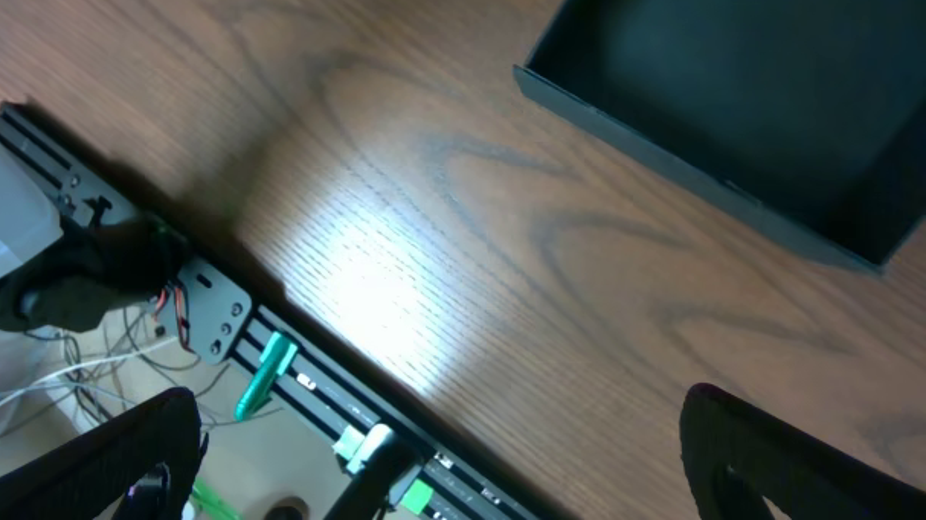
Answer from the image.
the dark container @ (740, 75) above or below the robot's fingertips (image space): Above.
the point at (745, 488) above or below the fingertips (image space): Below.
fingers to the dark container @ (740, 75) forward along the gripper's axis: 247 millimeters.
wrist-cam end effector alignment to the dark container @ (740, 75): Right 188 millimeters, up 40 millimeters.
